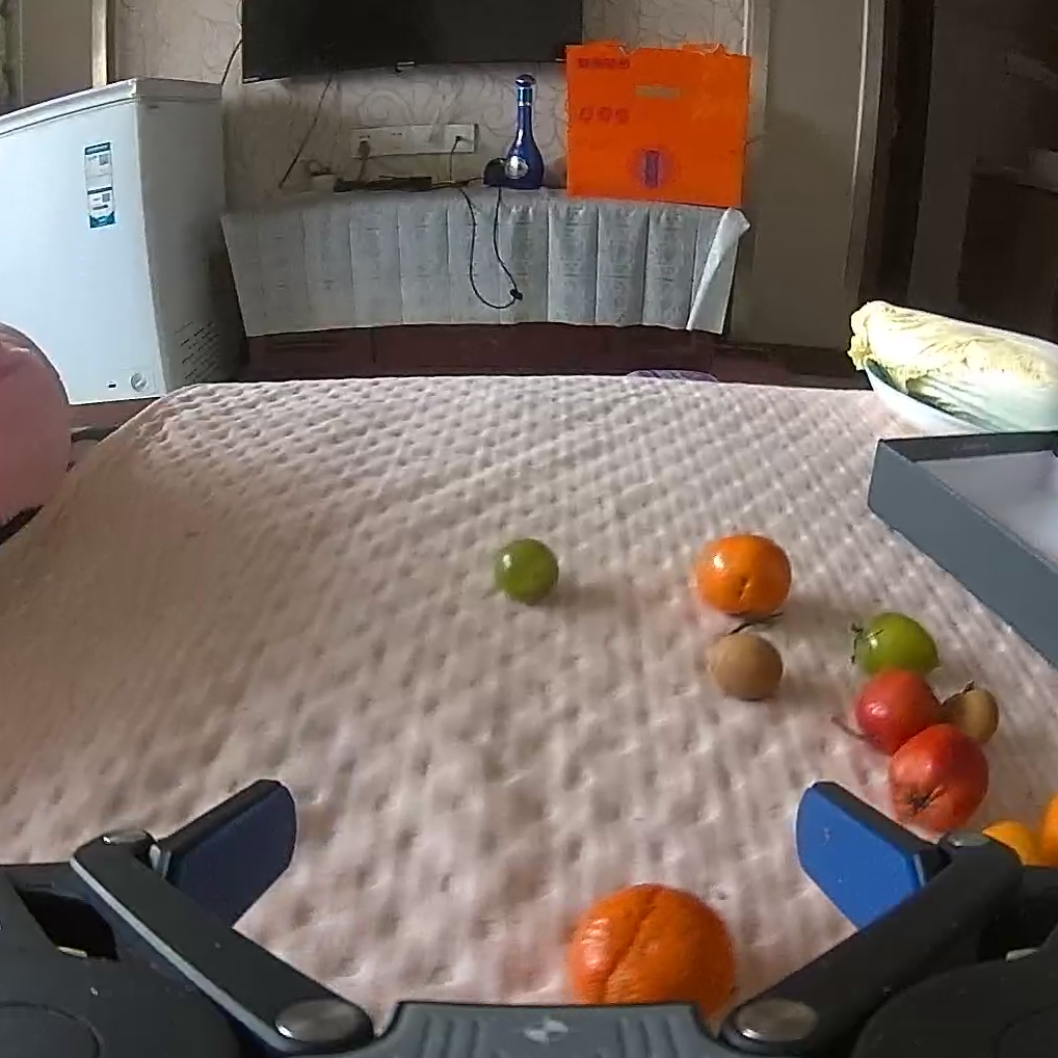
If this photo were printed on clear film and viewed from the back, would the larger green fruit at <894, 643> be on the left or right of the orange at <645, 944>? left
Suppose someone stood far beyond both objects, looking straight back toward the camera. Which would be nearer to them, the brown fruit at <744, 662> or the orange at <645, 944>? the brown fruit
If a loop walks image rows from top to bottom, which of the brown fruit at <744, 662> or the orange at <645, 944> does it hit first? the brown fruit
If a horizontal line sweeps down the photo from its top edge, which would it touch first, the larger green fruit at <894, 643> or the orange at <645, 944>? the larger green fruit
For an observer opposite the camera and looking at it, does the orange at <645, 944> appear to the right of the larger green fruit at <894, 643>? yes
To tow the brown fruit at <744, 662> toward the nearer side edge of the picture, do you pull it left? no
